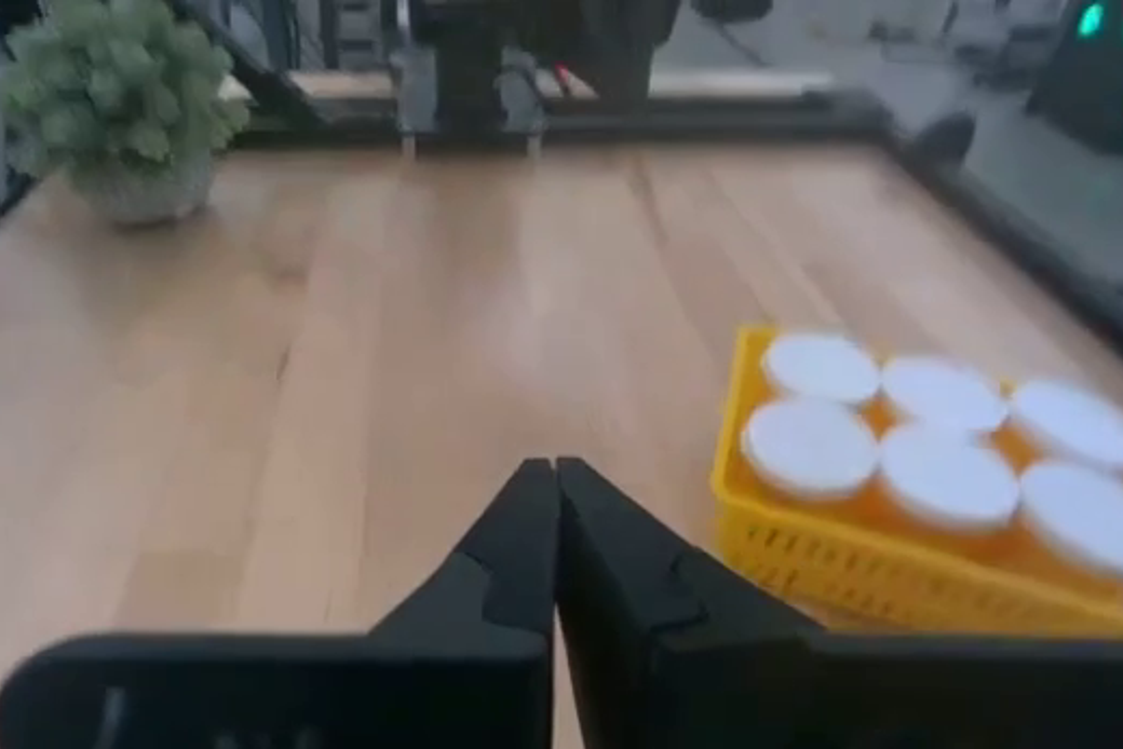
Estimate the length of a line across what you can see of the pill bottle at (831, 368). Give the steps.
Physical size ≈ 4.5 cm
Endpoints: (764, 358), (876, 376)
Size in pixels = √((876 - 764)² + (376 - 358)²) = 113 px
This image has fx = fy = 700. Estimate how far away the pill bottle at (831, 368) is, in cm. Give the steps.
Depth = focal length × physical size / size in pixels = 700 × 4.5 / 113 = 27.9 cm
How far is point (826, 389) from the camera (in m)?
0.278
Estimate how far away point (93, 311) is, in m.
0.421
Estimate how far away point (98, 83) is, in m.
0.397
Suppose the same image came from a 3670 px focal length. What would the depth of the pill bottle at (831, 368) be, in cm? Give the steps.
Depth = focal length × physical size / size in pixels = 3670 × 4.5 / 113 = 146.2 cm
